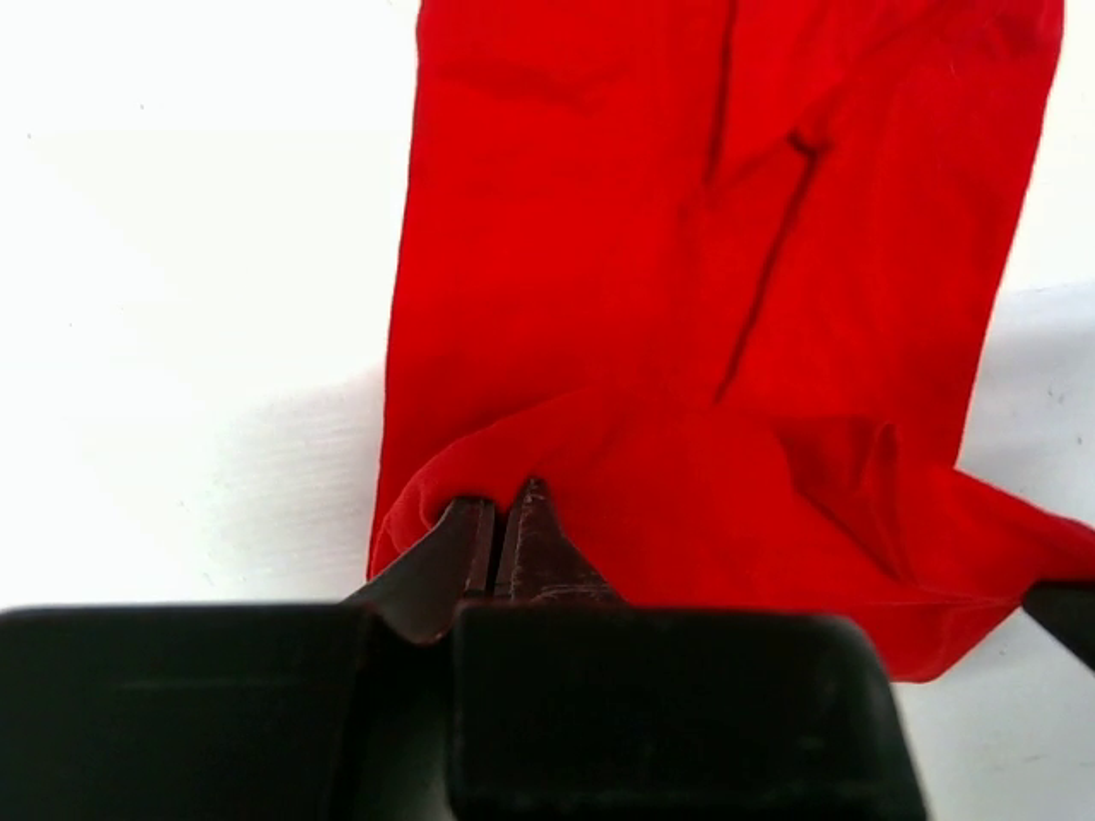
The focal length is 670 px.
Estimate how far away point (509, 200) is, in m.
0.244
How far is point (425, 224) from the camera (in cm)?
24.1
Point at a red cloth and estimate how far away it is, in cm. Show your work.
Location: (709, 230)
Opposite edges: (390, 339), (981, 339)
Apparent span = 981 − 390 = 591 px
Physical span ≈ 24.2 cm
Distance from the camera = focal length × physical span / apparent span = 670 × 24.2 / 591 = 27.4 cm
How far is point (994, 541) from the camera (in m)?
0.209
